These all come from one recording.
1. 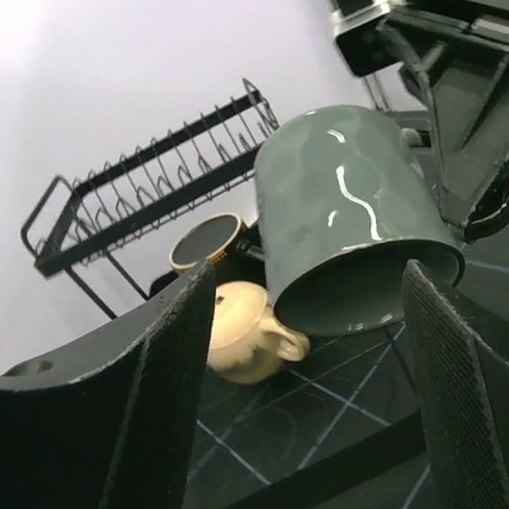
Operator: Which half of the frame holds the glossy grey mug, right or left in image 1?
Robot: right
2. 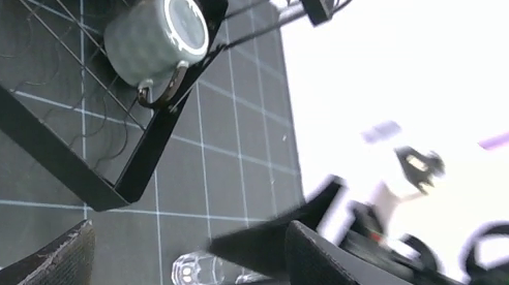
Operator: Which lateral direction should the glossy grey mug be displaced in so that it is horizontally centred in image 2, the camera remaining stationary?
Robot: right
